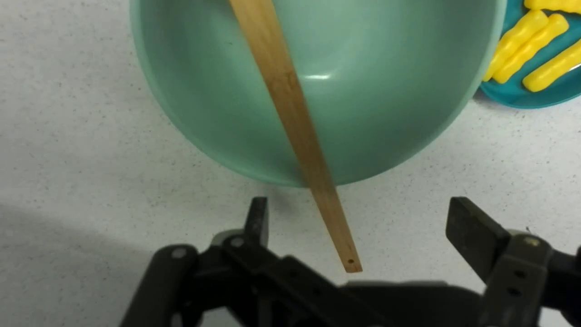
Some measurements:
Find the real distance, not the image one, between the pan at x=508, y=94 and the spatula at x=296, y=120. [millimetres] Just the number.
Answer:
187
Is the pan at x=508, y=94 farther from the camera than the spatula at x=296, y=120? Return a boolean.
Answer:
true
The spot at pixel x=236, y=252 closer than 60 mm to the lens? Return a boolean.
Answer:
false
For the spot at pixel x=388, y=26 and the spot at pixel x=68, y=288, which is farther from the camera?
Answer:
spot at pixel x=68, y=288
